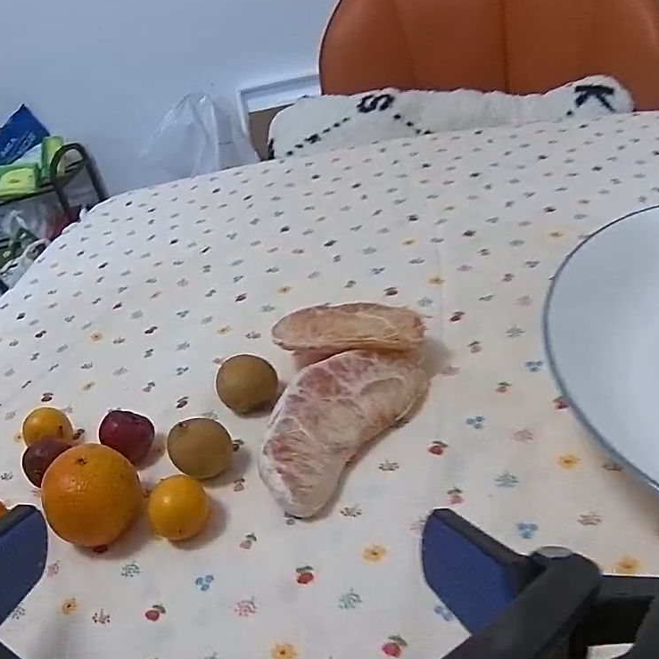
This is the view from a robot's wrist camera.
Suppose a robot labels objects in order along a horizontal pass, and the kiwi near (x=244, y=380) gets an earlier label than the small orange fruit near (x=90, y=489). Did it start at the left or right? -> right
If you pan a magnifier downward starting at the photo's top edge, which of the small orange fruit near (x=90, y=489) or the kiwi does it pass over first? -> the kiwi
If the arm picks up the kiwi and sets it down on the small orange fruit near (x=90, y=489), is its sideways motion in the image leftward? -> yes
